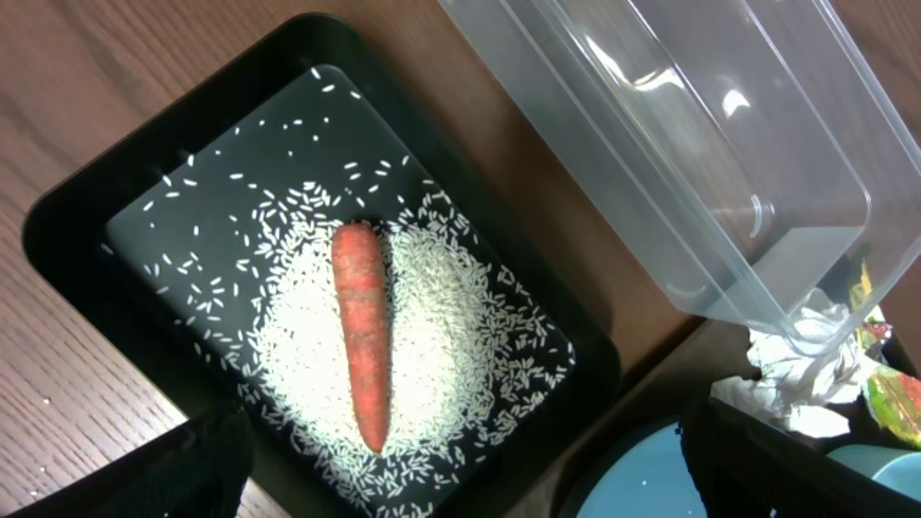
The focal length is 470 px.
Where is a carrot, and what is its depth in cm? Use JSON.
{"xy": [356, 251], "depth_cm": 25.3}
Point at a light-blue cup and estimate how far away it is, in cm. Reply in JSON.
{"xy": [887, 465], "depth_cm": 31.0}
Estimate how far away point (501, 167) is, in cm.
30.0
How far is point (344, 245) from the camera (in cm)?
25.3
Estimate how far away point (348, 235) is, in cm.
25.3
